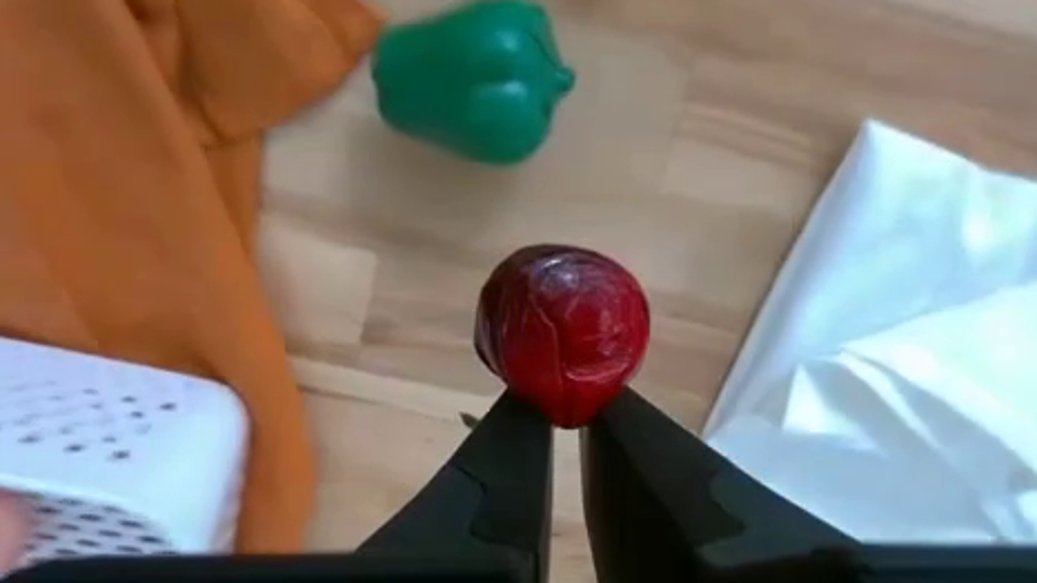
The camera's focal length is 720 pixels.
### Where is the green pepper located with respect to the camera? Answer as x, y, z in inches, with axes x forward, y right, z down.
[7.7, -0.3, -2.1]

